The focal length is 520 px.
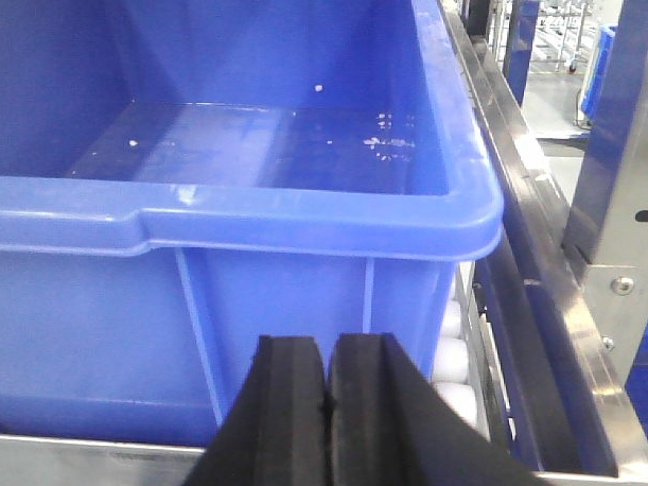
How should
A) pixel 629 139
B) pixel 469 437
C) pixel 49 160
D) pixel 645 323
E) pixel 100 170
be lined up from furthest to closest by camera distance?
pixel 100 170, pixel 49 160, pixel 645 323, pixel 629 139, pixel 469 437

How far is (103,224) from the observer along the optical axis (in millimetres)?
165

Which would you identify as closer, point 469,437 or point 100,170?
point 469,437

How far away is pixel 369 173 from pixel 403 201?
0.344m

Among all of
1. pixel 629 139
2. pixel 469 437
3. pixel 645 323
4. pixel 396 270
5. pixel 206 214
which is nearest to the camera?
pixel 469 437

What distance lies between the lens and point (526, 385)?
0.336m

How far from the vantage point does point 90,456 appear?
0.847ft

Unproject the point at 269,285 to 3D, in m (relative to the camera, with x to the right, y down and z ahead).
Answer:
(-0.020, 0.016, 0.193)

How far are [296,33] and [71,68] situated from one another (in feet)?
0.763

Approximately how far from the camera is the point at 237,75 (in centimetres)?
60.6

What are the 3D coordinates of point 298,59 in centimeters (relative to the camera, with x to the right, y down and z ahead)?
(-2.9, -20.8, 59.2)

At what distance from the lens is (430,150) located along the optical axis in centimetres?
23.5

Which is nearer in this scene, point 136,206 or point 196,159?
point 136,206

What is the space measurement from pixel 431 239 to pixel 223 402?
12.9cm

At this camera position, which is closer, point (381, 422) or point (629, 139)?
point (381, 422)

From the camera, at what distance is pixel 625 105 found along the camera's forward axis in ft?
0.974

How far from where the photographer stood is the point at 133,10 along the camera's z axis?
571 millimetres

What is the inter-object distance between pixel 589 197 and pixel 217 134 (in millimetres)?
378

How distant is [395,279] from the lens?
0.188 metres

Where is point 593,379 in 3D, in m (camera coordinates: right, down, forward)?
(0.149, 0.075, 0.294)

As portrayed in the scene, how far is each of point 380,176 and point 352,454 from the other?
43.6cm

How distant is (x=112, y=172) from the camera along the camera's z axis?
19.87 inches

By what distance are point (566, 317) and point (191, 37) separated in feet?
1.581
